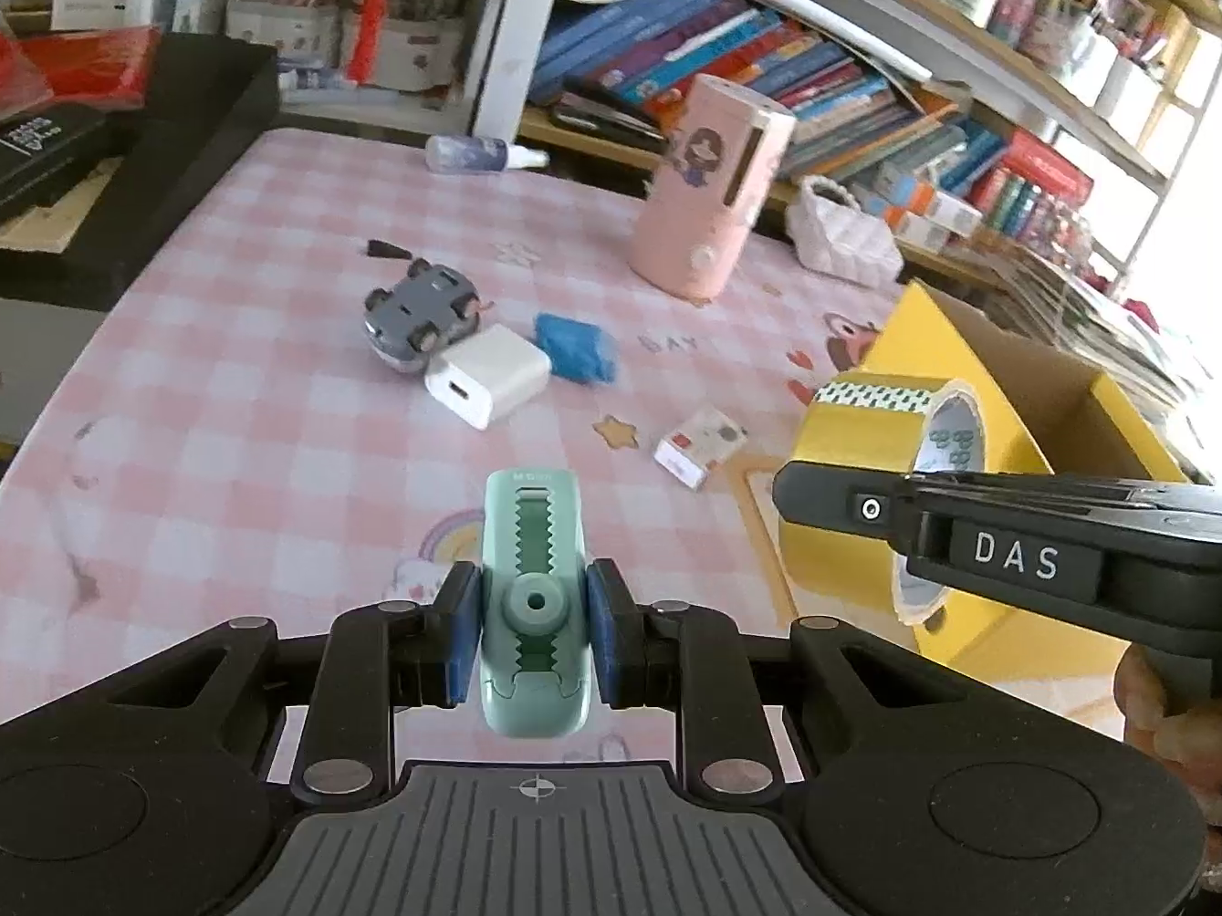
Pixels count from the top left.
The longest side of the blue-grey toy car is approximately 6.0 cm.
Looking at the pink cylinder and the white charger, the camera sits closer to the white charger.
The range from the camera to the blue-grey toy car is 33.4 cm.
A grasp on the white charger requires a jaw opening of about 5.8 cm.
